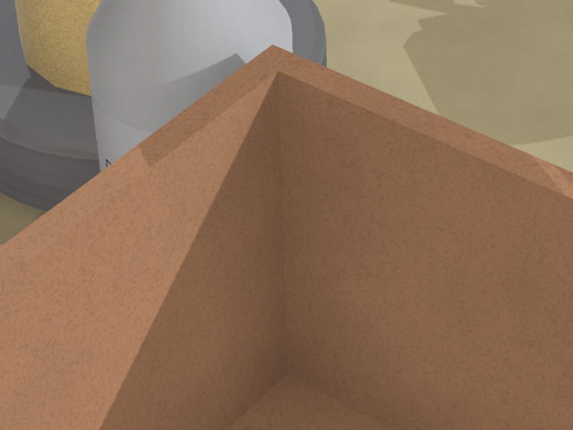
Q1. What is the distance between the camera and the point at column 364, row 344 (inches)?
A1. Roughly 21.8 inches

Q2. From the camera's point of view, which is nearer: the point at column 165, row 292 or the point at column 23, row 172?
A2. The point at column 165, row 292

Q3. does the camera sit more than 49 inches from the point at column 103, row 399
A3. No

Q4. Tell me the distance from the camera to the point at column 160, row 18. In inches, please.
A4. Roughly 20.6 inches

